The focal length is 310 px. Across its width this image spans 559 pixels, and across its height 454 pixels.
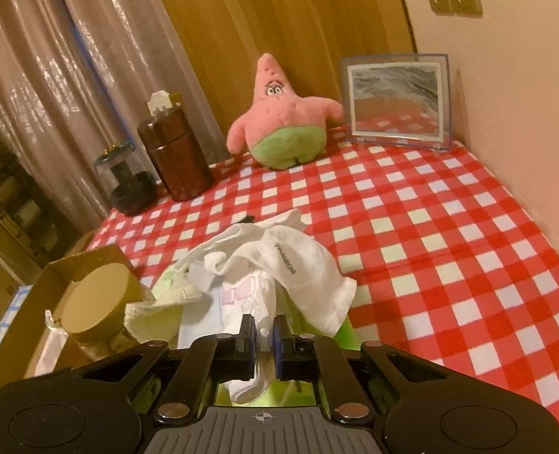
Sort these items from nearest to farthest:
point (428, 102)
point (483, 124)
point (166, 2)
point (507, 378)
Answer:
point (507, 378), point (483, 124), point (428, 102), point (166, 2)

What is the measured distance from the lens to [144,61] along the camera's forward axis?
1328mm

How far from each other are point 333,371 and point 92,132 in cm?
198.0

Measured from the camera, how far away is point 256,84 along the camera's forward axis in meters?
0.619

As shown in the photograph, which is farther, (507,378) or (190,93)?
(190,93)

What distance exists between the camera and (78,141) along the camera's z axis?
63.34 inches

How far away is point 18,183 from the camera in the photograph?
1.703 m

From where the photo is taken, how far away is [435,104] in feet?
1.513

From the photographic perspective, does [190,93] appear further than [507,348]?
Yes

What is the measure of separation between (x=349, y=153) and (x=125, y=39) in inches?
56.72

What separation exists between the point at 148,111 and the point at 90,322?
1.621 m

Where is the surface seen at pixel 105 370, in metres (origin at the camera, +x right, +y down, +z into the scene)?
(-0.051, 0.041, 0.072)

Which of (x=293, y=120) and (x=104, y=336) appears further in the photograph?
(x=293, y=120)

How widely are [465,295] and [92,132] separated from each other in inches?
77.38

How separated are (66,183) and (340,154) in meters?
2.068

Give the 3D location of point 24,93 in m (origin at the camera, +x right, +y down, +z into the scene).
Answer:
(-1.646, -0.931, 1.342)

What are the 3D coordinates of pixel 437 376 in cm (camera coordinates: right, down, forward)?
(4.5, 4.1, 7.0)

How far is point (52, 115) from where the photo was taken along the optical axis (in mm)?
1487

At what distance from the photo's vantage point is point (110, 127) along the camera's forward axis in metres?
1.522

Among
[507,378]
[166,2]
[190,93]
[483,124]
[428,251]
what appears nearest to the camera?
[507,378]

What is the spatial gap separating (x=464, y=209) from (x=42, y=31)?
2.149 m

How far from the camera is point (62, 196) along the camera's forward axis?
190.1cm

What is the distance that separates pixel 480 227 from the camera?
340 millimetres
